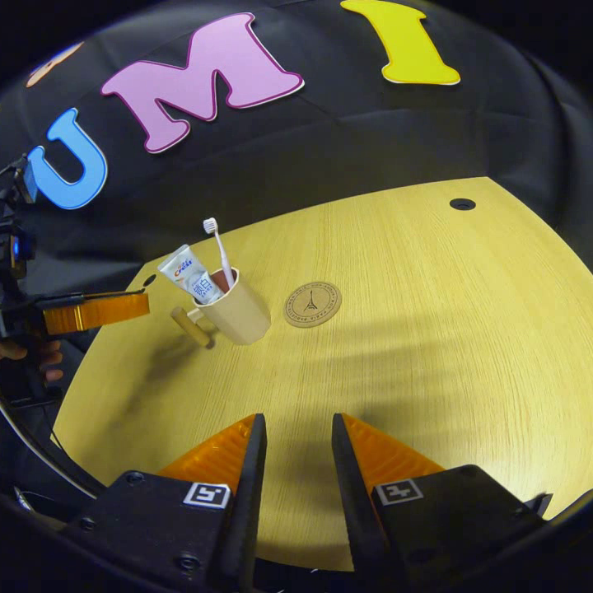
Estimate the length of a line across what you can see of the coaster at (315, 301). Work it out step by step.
Actual span ≈ 8.8 cm
Edge pixels: (284, 313), (340, 295)
Span in the image = sqrt((340 - 284)^2 + (313 - 295)^2) = 59 px
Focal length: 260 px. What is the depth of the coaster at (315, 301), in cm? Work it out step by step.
Distance = focal length * actual span / span in the image = 260 * 8.8 / 59 = 38.8 cm
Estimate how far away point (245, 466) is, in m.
0.093
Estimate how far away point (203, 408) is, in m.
0.326
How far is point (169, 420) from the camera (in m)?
0.331
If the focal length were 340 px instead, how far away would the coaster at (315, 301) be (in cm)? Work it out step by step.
Distance = focal length * actual span / span in the image = 340 * 8.8 / 59 = 50.7 cm
